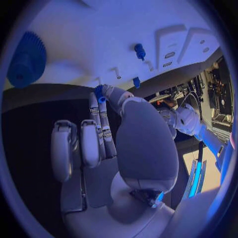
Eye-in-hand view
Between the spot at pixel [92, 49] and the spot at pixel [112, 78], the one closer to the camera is the spot at pixel [92, 49].
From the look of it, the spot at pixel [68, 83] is 102 millimeters from the camera.
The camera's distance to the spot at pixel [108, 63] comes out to 100 millimeters.
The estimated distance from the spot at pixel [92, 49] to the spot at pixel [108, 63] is 39 millimeters.
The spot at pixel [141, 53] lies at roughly 77 millimeters from the camera.
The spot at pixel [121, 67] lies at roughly 120 millimeters from the camera.
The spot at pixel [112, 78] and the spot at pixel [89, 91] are 76 millimeters apart.
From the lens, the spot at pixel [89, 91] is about 176 millimeters away.
